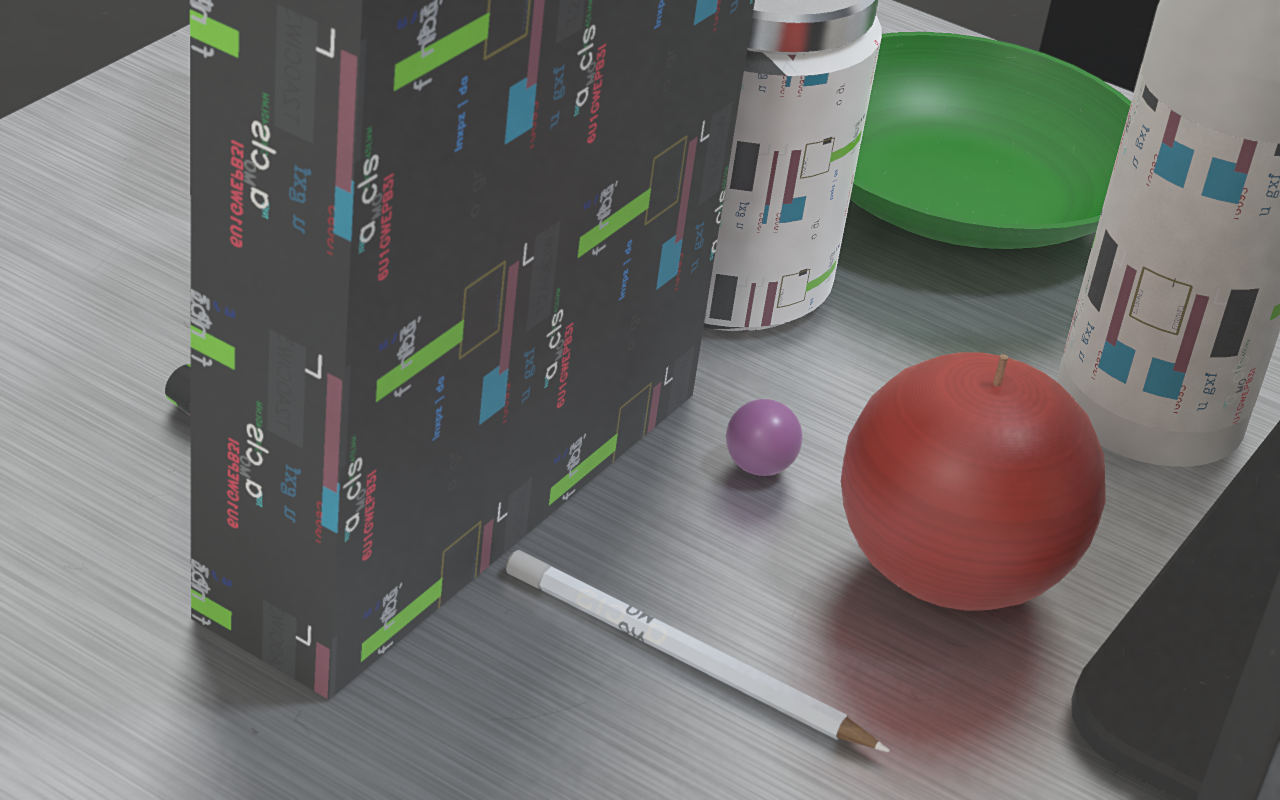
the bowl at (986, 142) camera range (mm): 973
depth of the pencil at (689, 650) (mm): 700
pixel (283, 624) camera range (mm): 670
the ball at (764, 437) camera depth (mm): 766
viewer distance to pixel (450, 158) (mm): 606
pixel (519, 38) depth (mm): 610
